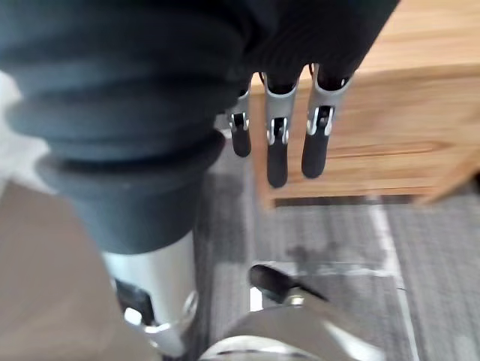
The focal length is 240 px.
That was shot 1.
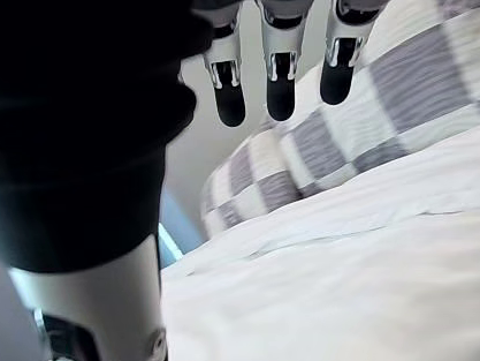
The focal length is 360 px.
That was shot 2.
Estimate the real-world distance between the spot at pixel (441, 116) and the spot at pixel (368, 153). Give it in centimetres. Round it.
About 16cm.
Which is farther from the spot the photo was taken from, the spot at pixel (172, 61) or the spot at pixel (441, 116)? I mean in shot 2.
The spot at pixel (441, 116).
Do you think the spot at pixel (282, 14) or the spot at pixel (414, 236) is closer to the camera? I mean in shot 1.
The spot at pixel (282, 14).
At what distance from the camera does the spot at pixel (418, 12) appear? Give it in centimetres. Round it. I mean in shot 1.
About 31cm.
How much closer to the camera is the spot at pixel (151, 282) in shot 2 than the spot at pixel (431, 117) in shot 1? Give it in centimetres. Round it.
29cm.
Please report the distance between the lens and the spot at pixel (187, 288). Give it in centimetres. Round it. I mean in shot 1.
About 12cm.
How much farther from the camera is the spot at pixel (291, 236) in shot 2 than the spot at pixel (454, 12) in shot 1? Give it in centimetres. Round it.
37cm.
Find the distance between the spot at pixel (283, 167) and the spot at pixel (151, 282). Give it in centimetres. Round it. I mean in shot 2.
About 100cm.
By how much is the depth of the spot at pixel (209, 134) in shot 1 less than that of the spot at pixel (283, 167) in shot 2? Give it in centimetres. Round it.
100cm.
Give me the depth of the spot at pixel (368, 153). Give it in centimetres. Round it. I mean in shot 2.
About 77cm.
